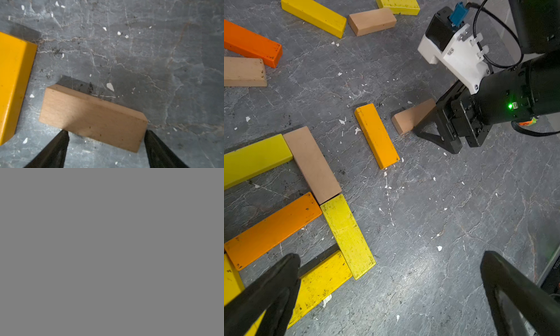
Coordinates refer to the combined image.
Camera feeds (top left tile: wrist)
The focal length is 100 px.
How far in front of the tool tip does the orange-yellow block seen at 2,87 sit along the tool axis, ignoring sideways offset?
1.0 cm
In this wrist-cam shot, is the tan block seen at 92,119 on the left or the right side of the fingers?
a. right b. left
b. left
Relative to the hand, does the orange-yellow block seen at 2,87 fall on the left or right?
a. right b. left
b. left
